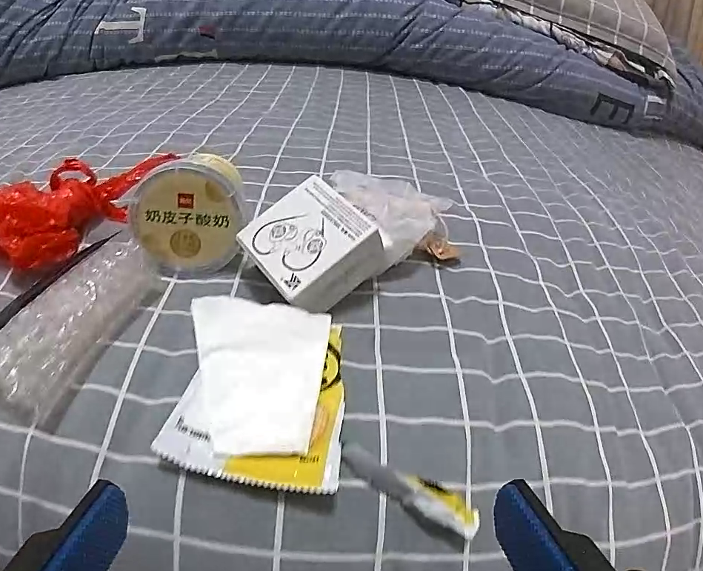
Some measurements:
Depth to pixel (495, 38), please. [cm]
83.2
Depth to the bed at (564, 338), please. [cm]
31.5
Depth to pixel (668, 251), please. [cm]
45.3
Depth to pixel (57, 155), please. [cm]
48.5
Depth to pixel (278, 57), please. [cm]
88.5
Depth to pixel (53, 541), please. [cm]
6.6
